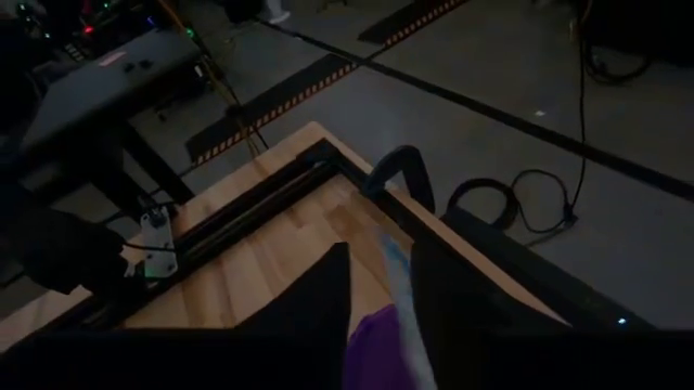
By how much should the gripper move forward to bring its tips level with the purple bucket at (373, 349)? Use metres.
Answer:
0.100 m.
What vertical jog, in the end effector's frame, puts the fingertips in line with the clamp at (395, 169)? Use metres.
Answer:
Down 0.079 m.
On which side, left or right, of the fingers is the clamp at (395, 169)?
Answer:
Right.
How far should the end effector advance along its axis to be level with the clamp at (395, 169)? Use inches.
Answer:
14.6 in.
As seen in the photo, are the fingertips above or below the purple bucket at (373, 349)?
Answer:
Above.
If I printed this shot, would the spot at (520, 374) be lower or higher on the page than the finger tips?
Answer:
Lower.
